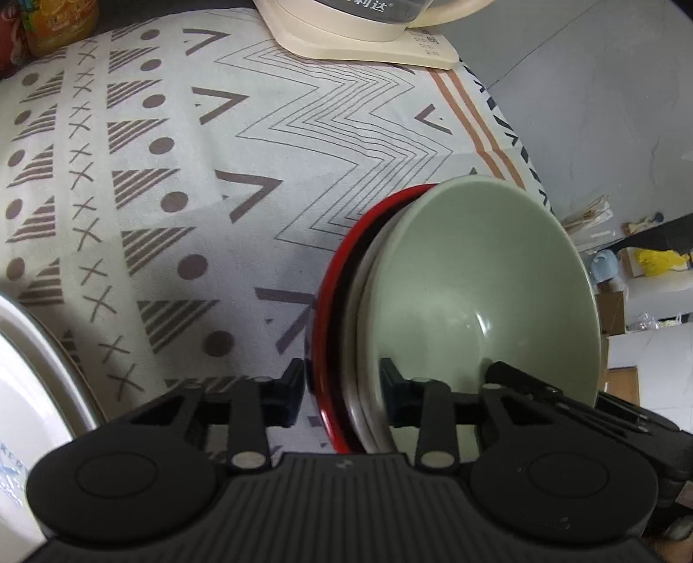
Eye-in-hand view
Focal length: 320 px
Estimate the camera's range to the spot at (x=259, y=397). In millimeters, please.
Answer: 88 mm
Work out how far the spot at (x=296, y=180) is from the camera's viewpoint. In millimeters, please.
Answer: 203 mm
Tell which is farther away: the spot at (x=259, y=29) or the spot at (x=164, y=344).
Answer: the spot at (x=259, y=29)
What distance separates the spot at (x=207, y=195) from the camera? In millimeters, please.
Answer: 179 mm
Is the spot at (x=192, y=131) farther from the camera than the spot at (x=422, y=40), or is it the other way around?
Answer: the spot at (x=422, y=40)
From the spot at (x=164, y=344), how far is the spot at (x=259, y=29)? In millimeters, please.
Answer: 279 mm
